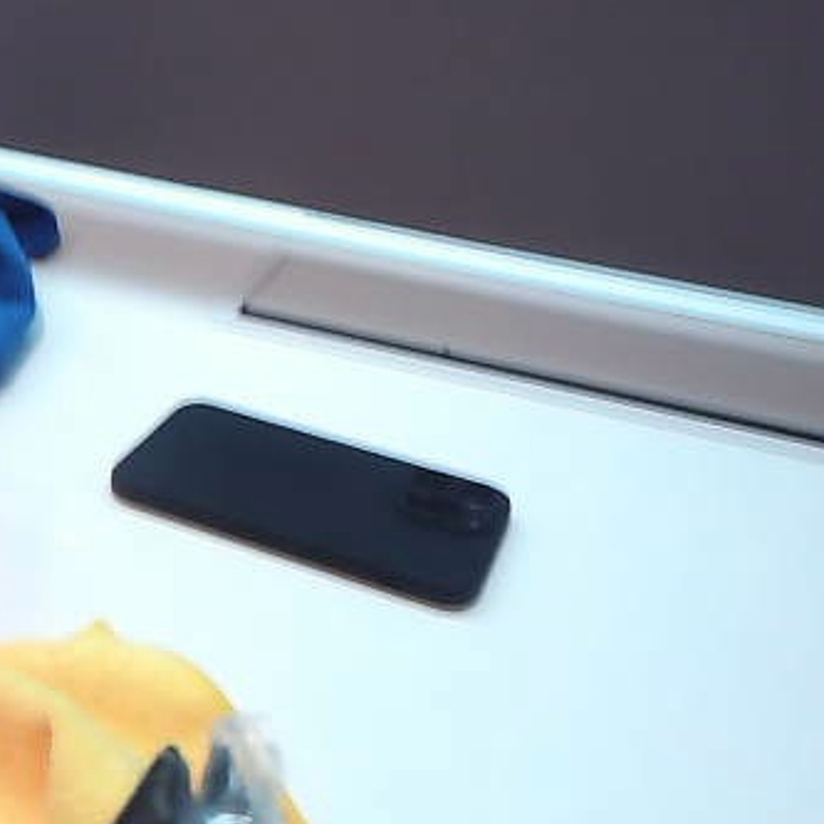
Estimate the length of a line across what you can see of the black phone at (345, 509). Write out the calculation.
Physical size ≈ 16.2 cm
Opposite edges: (136, 447), (493, 554)
Size in the image = √((493 - 136)² + (554 - 447)²) = 373 px
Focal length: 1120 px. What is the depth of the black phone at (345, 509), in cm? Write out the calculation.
Depth = focal length · physical size / size in the image = 1120 · 16.2 / 373 = 48.6 cm
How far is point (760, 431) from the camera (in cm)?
58.2
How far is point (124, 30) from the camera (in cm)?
72.5
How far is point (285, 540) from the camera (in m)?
0.452
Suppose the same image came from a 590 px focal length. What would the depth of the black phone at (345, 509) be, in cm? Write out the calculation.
Depth = focal length · physical size / size in the image = 590 · 16.2 / 373 = 25.6 cm
